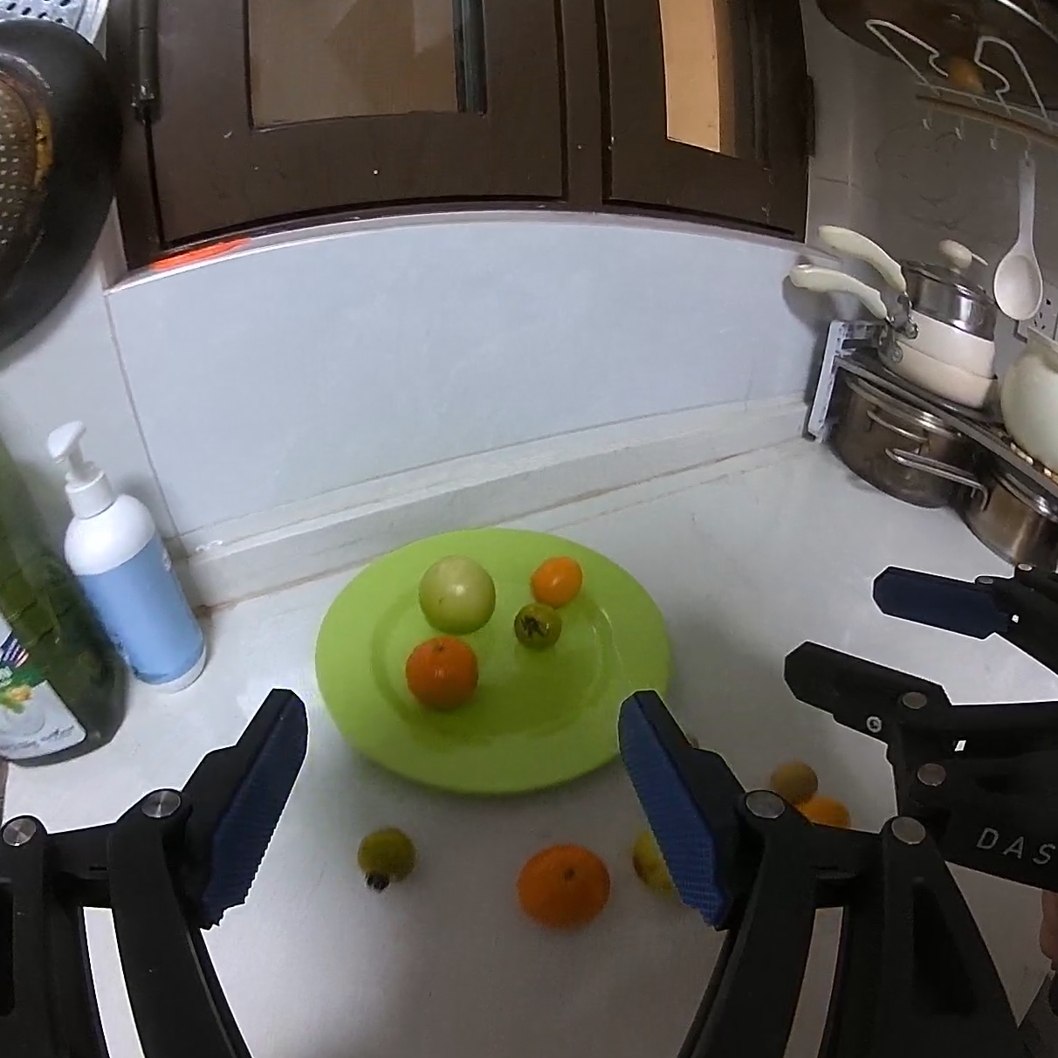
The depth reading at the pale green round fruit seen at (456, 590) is 337 mm.
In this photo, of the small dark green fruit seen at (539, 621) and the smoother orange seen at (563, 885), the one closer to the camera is the smoother orange.
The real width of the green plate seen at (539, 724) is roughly 219 mm.
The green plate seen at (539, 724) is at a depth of 295 mm.
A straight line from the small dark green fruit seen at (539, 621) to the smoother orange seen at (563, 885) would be 166 mm long.
